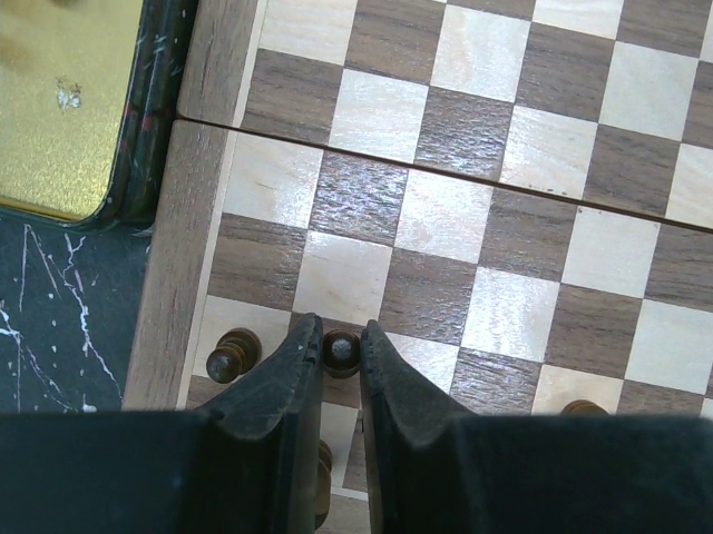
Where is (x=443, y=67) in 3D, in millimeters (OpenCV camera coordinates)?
(31, -70, 169)

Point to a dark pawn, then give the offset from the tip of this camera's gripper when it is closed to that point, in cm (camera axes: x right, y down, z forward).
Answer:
[339,353], offset (-0.1, 0.8, 0.1)

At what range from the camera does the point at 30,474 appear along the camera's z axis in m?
0.031

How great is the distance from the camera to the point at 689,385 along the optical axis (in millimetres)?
174

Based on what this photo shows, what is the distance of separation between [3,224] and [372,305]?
0.154 m

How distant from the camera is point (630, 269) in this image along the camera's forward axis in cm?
17.3

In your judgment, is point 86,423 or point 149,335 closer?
point 86,423

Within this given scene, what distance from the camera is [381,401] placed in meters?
0.083

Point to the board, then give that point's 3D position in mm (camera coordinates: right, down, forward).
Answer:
[598, 167], at (86, -35, 171)

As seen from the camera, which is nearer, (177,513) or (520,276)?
(177,513)

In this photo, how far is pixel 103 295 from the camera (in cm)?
19.4

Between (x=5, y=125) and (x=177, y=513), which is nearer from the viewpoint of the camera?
(x=177, y=513)

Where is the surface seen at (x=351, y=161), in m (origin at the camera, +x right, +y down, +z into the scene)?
(-0.002, -0.037, 0.169)

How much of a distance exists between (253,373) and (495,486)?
7.3cm

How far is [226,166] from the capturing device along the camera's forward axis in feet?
0.552

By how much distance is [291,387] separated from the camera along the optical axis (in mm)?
90

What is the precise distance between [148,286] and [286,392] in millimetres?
104

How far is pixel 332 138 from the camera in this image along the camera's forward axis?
0.554 feet

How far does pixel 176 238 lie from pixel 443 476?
0.491ft
